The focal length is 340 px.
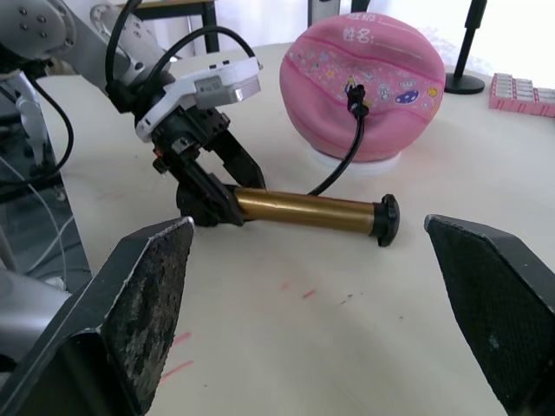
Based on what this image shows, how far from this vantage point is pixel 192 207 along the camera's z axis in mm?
299

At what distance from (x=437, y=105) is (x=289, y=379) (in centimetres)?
28.2

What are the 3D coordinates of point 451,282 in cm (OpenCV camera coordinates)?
(4.6, 2.0, 8.9)

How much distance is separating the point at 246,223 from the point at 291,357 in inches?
5.32

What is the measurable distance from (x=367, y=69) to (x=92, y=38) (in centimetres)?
25.6

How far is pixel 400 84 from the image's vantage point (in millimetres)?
341

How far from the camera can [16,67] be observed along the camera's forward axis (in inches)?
10.51

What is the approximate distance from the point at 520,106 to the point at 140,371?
0.671m

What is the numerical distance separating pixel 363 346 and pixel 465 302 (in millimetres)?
152

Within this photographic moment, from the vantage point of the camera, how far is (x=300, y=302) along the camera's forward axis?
24.7 centimetres

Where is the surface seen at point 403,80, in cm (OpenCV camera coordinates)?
(12.7, -12.7, 34.0)

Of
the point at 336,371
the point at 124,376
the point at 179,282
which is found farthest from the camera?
the point at 336,371

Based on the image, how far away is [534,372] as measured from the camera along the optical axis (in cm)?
6.1

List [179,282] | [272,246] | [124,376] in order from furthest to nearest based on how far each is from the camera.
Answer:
[272,246] > [179,282] > [124,376]

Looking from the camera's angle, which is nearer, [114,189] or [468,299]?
[468,299]

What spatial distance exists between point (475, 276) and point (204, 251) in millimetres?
234

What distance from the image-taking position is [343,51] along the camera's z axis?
359 mm

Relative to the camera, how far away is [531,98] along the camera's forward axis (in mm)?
546

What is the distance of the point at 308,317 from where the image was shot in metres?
0.237

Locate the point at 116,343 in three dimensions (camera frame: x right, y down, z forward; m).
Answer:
(-0.028, 0.024, 0.059)

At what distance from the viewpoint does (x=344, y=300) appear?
248 millimetres

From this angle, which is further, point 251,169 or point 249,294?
point 251,169

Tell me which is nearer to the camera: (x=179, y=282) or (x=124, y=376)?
(x=124, y=376)
